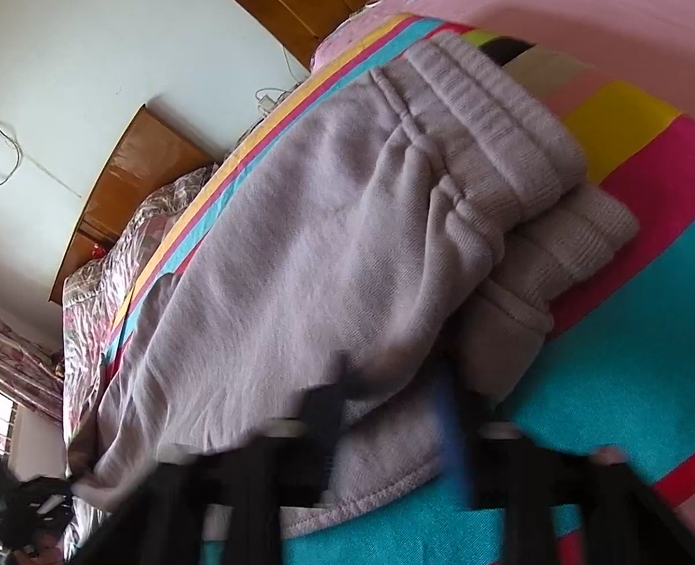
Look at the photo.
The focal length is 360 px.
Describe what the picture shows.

A tilted close view shows a folded, greyish-mauve garment on a bright striped cloth, with blurred gripper fingers at the bottom and floral fabric, a wooden headboard and a pale wall behind.

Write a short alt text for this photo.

A greyish-mauve garment with ribbed bands lies on a colourful striped cloth in a bedroom.

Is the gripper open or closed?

The gripper is open, with a gap between its two dark fingers.

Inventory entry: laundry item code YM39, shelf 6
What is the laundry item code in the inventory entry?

YM39

Of the two, the point located at (492,136) and the floral quilt located at (110,262), which one is farther back?

the floral quilt

